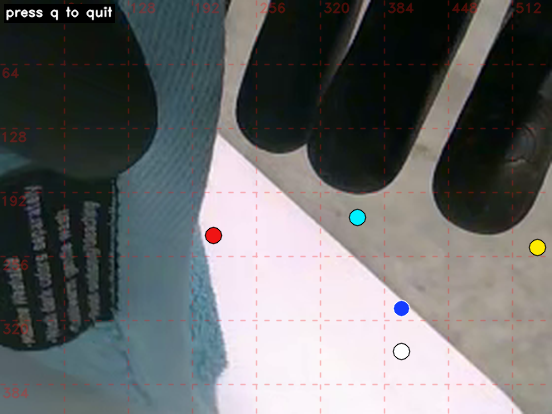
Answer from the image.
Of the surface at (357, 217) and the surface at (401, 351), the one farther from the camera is the surface at (357, 217).
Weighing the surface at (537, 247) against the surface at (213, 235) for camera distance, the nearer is the surface at (213, 235).
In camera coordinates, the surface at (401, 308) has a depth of 26.2 inches.
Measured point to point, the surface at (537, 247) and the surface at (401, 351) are 6.1 inches apart.
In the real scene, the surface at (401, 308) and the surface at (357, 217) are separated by 3.4 inches, point to point.
